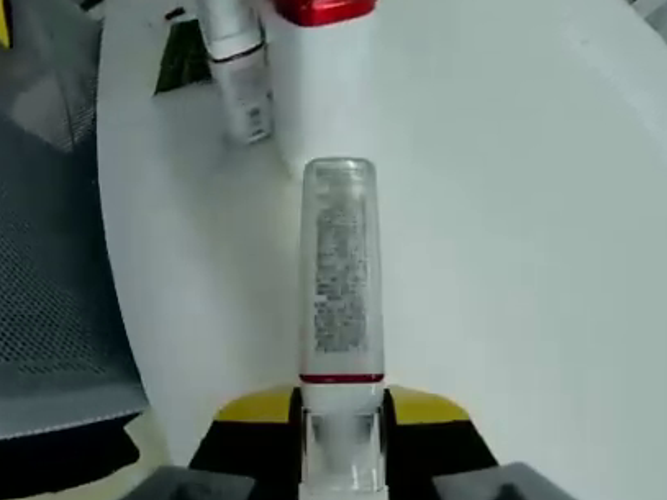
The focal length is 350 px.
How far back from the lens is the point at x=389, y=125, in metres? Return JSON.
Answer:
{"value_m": 0.237}
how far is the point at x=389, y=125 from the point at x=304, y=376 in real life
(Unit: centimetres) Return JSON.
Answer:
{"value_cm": 19.2}
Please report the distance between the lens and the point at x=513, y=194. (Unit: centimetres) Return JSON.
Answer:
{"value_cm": 22.4}
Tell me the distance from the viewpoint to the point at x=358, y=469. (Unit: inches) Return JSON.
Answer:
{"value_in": 3.8}
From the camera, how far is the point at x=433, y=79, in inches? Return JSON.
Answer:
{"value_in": 10.2}
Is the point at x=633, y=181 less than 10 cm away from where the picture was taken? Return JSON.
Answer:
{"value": false}
